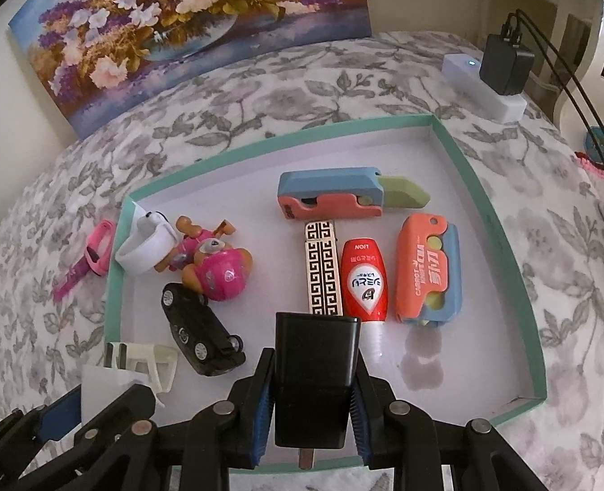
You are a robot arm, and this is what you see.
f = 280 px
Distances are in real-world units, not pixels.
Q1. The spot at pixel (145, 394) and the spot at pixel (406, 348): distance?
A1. approx 15.4 centimeters

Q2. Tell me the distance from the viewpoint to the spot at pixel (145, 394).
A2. Somewhere near 10.9 centimeters.

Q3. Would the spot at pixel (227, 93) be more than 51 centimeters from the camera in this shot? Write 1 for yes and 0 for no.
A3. 0

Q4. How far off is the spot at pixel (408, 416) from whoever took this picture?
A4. The depth is 6.5 centimeters.

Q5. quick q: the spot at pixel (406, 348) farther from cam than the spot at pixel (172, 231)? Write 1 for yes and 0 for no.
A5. 0

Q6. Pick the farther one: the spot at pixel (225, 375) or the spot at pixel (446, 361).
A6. Farther: the spot at pixel (225, 375)

